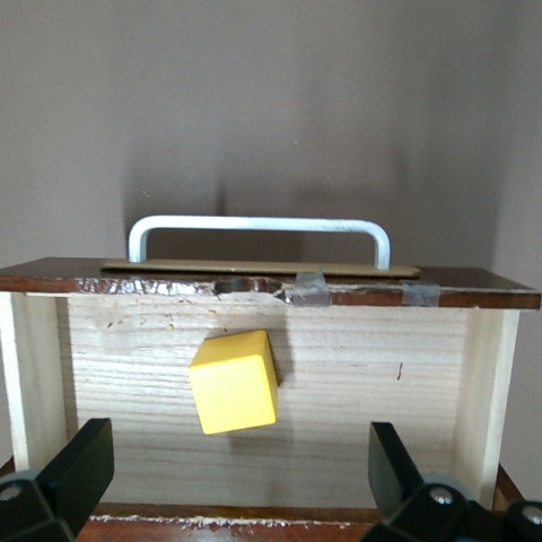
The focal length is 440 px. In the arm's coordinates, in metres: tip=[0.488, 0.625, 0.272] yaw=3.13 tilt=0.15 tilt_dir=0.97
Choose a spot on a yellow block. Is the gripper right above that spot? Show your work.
Yellow block: pixel (234, 386)
Spot straight below the gripper: (274, 303)
Gap right in the picture ≈ -0.023 m
Gap up in the picture ≈ -0.039 m
Picture right, in the arm's axes = (cos(yaw), sin(yaw)) = (cos(3.13), sin(3.13)) = (-1.000, 0.012)
Picture up, in the arm's axes = (-sin(yaw), cos(yaw)) = (-0.012, -1.000)
Move = gap right · picture right + gap up · picture up = -0.023 · (-1.000, 0.012) + (-0.039) · (-0.012, -1.000) = (0.023, 0.039) m
Goal = tip + move = (0.488, 0.625) + (0.023, 0.039) = (0.511, 0.664) m
Length of the move = √(0.023² + 0.039²) = 0.045 m
Lined up (within 0.02 m)? 0.045 ≥ 0.02, so no
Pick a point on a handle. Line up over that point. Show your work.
Handle: pixel (147, 225)
Spot straight below the gripper: (274, 303)
Gap right in the picture ≈ -0.079 m
Gap up in the picture ≈ 0.061 m
Picture right, in the arm's axes = (cos(yaw), sin(yaw)) = (cos(3.13), sin(3.13)) = (-1.000, 0.012)
Picture up, in the arm's axes = (-sin(yaw), cos(yaw)) = (-0.012, -1.000)
Move = gap right · picture right + gap up · picture up = -0.079 · (-1.000, 0.012) + 0.061 · (-0.012, -1.000) = (0.078, -0.062) m
Goal = tip + move = (0.488, 0.625) + (0.078, -0.062) = (0.566, 0.563) m
Length of the move = √(0.078² + (-0.062)²) = 0.100 m
Lined up before the move (within 0.02 m)? 0.100 ≥ 0.02, so no
